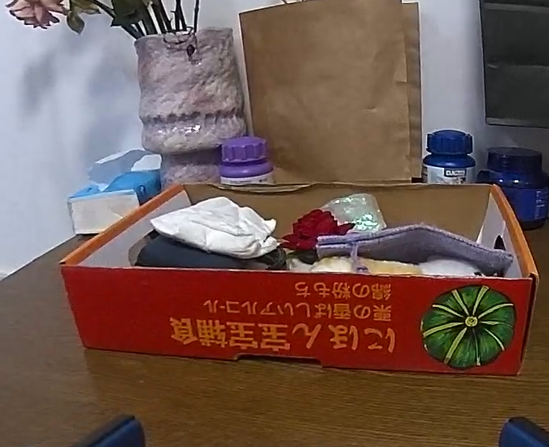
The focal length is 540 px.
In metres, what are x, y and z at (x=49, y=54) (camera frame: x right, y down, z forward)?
(-0.375, -0.287, 0.824)

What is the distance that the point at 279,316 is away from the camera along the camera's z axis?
341 mm

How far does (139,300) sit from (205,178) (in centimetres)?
32.1

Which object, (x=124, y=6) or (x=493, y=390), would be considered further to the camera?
(x=124, y=6)

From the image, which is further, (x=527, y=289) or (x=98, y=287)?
(x=98, y=287)

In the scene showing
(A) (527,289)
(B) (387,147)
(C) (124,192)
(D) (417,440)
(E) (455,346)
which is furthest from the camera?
(C) (124,192)

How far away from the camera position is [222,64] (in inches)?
24.92

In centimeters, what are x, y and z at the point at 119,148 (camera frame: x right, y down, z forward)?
(-24.3, -12.1, 82.9)

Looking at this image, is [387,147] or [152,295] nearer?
[152,295]

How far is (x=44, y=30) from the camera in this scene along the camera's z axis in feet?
2.667

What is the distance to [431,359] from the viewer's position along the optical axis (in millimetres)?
324

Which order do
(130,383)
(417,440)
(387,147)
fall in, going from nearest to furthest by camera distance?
1. (417,440)
2. (130,383)
3. (387,147)

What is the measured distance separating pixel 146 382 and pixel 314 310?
12.5cm

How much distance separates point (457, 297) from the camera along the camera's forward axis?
1.003ft

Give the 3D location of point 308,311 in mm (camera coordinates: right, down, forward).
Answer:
(21, 55, 335)

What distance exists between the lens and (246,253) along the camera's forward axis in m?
0.386

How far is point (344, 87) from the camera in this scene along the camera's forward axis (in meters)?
0.598

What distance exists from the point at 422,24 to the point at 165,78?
312mm

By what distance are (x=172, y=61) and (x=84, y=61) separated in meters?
0.276

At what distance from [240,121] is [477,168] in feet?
0.982

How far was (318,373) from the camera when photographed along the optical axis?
34.2cm

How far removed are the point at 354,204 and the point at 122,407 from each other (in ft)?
0.909

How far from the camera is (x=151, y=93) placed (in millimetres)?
633
